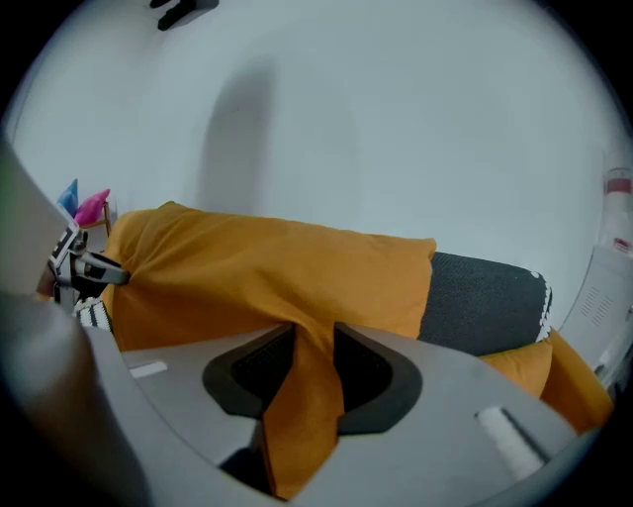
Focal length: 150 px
Measured from the camera, the point at (395, 141) is 21 cm away.
The range from the camera to the point at (373, 141) is 22 cm.
In camera coordinates, the point at (455, 248) has a depth of 25 cm.
The range from the camera to the point at (432, 181) is 22 cm.
As the crow flies, the point at (432, 181) to the point at (395, 141) is 10 cm.
The point at (454, 229) has a depth from the camera of 23 cm.
The distance separating the point at (373, 141) and the point at (455, 248) is roughly 27 cm.
In camera coordinates, the point at (365, 144) has a depth of 22 cm.
